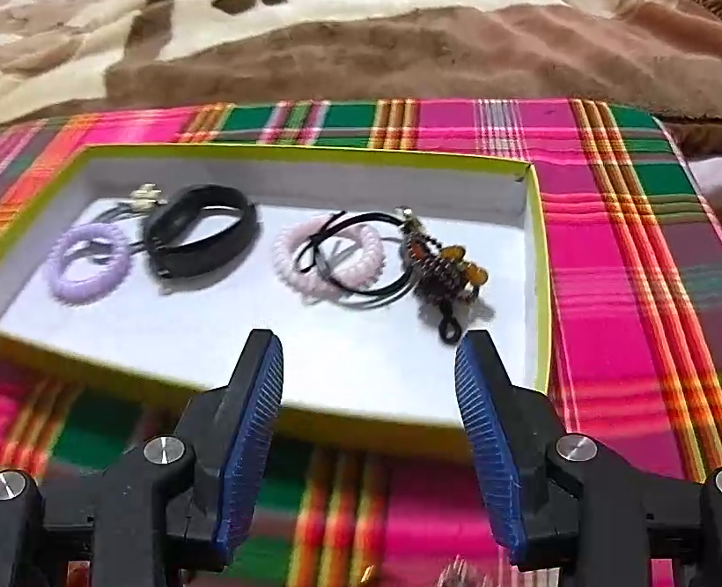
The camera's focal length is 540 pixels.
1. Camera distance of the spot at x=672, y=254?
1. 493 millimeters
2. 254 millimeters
2.
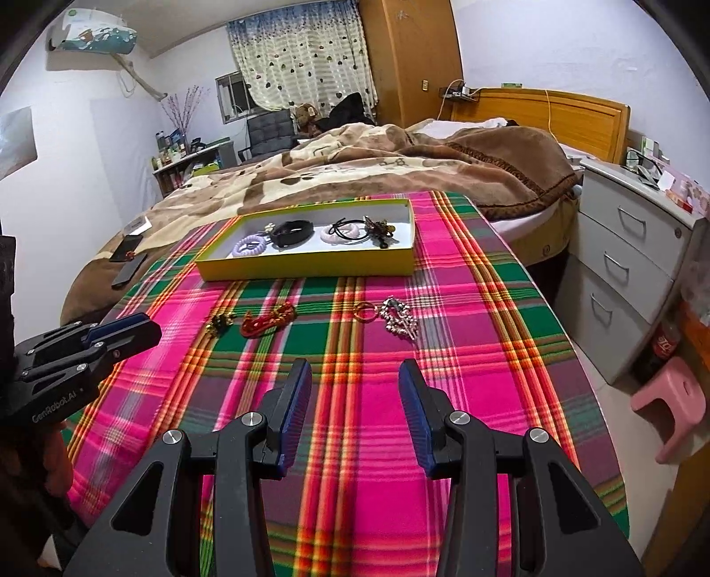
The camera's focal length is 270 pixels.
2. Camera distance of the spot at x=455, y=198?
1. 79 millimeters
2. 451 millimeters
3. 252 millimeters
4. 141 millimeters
2.
